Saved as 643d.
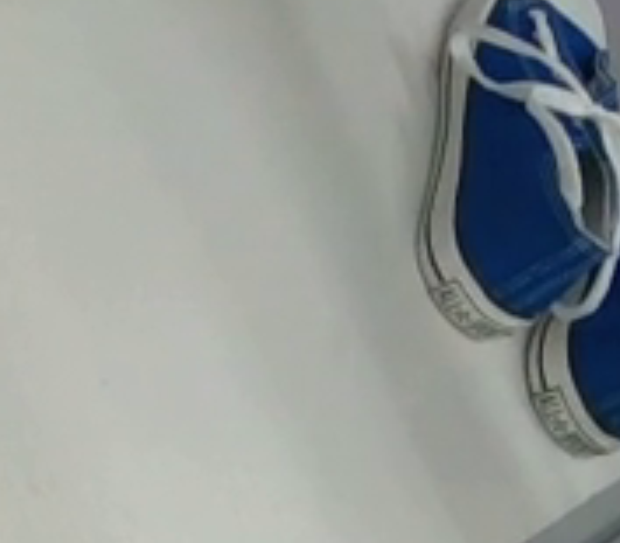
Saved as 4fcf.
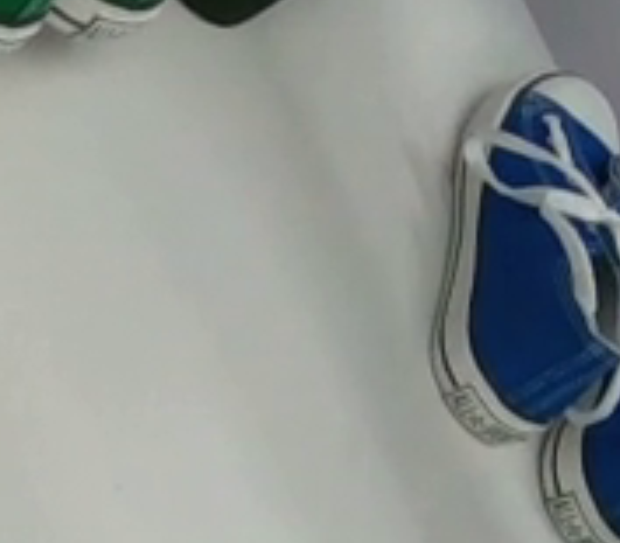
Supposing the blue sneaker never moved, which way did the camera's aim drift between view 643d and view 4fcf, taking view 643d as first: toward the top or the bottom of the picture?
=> The top.
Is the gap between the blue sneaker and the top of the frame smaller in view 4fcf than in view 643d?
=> No.
